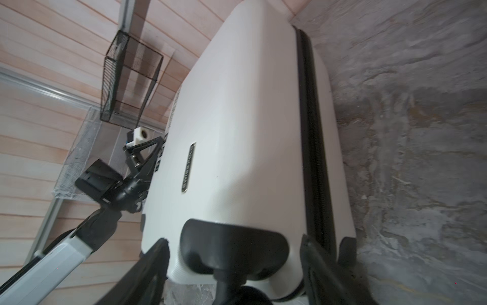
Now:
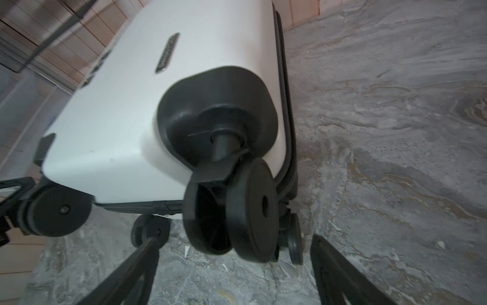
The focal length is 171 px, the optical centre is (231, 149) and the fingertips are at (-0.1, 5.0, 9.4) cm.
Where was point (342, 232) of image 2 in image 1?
[412, 185]
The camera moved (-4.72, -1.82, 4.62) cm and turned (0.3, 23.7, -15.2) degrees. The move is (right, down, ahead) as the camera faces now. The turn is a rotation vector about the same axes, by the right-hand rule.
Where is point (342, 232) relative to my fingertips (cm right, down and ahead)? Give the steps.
Match in image 1: (412, 185)
Lens distortion: small
Corrected for the turn = (412, 185) rotated by (-0.3, -23.7, 15.2) degrees = (293, 204)
Parallax in x = 293 - 342 = -49 px
Pixels from centre = 293 - 231 = 62 px
Depth = (focal length * move right - pixels from centre * move ahead) / parallax = (171 * (-4.72) - 62 * 4.62) / (-49) = (-807.12 - 286.44) / (-49) = -1093.56 / (-49) = 22.3 cm
Right of the camera ~ 14.6 cm
Down from the camera ~ 10.2 cm
Offset = (right, down, depth) - fingertips = (14.6, 10.2, 22.3) - (-0.1, 5.0, 9.4) = (14.7, 5.2, 12.9) cm
Between the fingers? no
